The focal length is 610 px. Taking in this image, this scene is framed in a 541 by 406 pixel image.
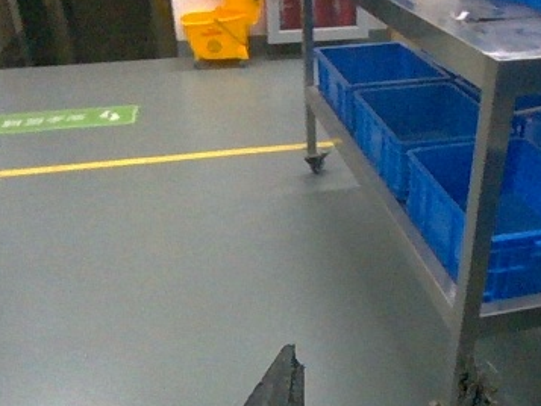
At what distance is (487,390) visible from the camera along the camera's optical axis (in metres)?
0.084

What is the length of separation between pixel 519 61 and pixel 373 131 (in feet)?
2.662

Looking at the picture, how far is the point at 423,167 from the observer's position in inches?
53.66

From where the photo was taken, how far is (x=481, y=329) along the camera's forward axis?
1123 millimetres

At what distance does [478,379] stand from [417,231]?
134.9 centimetres

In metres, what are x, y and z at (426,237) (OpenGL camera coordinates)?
(0.357, -0.079, -1.369)

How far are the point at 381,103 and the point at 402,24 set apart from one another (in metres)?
0.633

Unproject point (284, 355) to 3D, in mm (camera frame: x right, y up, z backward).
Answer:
(2, -25, -100)

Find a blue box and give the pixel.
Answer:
(511, 220)

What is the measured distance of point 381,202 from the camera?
155.6 centimetres

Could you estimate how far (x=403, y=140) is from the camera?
1895mm

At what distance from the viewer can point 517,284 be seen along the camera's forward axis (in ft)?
3.740

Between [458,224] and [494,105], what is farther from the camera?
[458,224]

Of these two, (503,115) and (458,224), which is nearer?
(503,115)

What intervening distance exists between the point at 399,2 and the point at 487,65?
17.27 inches

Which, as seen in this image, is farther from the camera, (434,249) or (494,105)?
(434,249)

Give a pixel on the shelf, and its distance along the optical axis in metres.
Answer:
(488, 144), 0.933 metres

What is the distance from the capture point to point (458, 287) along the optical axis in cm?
109.4

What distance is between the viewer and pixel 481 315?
3.649ft
